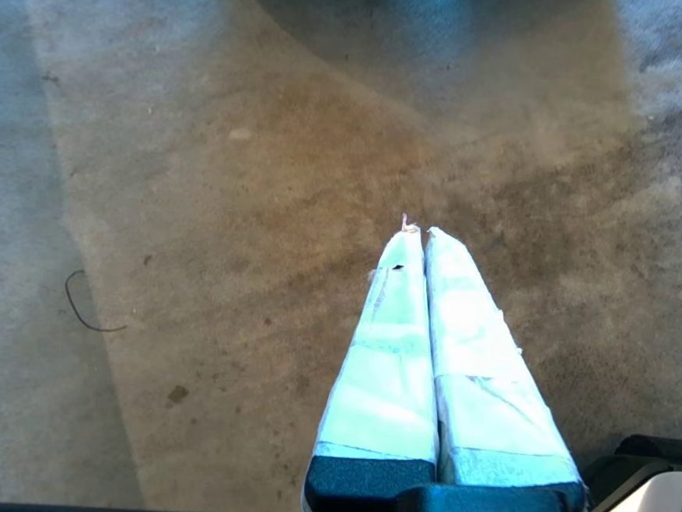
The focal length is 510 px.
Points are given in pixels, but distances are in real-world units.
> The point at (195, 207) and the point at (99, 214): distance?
4.9 inches
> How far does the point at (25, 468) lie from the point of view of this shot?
24.3 inches
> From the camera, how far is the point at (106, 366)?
25.1 inches
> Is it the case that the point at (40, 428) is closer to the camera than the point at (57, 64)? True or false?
true
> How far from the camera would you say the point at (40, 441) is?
24.5 inches
